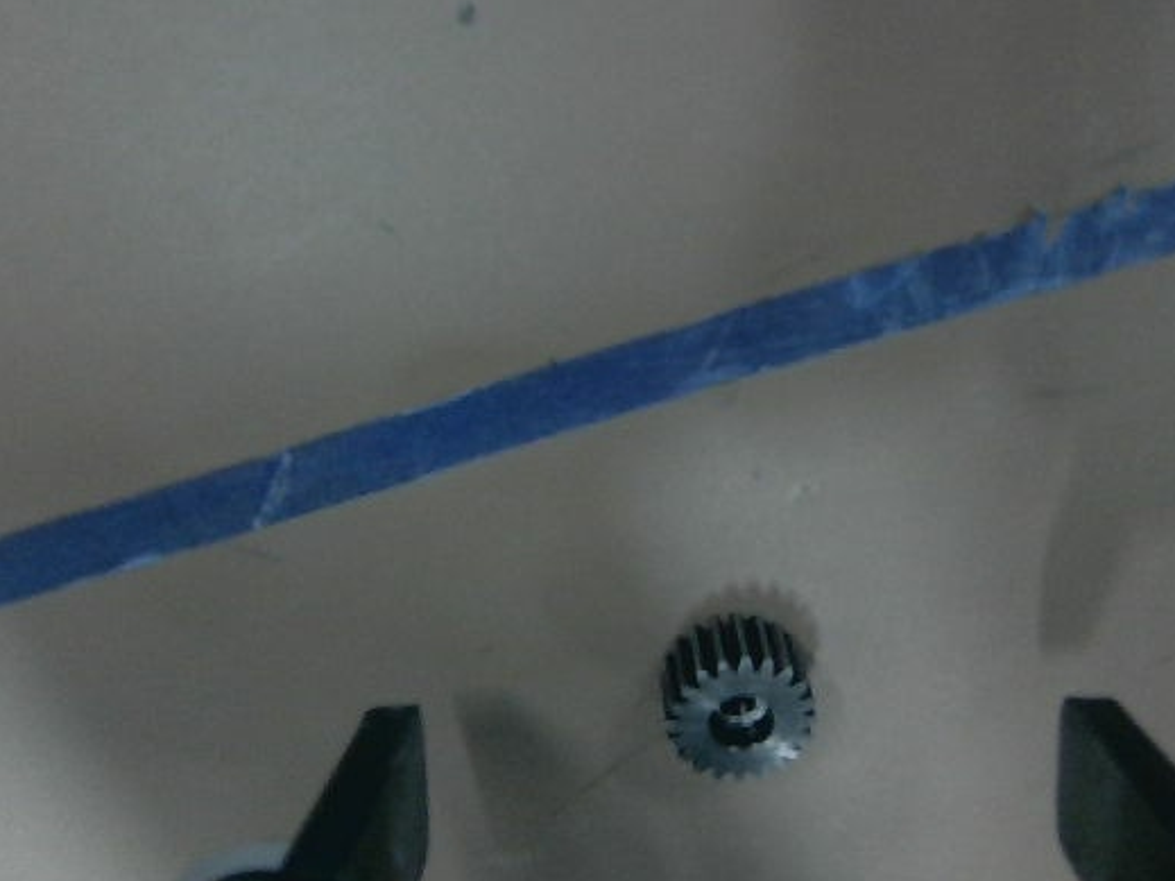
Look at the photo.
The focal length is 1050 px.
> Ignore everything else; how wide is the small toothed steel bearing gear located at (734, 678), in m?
0.021
